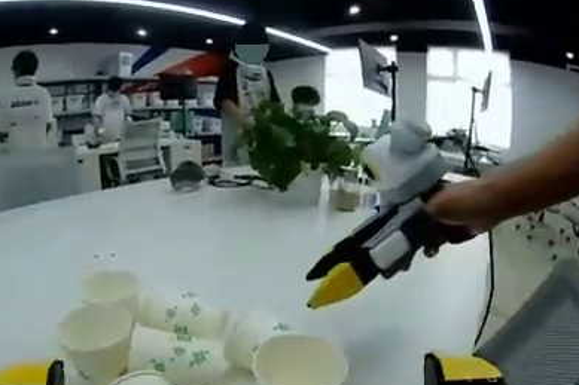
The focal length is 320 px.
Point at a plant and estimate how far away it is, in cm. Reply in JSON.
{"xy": [288, 144], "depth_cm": 80.0}
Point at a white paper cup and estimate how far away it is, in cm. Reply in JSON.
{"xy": [301, 370], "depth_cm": 21.4}
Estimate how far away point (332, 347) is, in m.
0.233
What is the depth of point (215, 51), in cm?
607.6
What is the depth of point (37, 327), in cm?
35.2
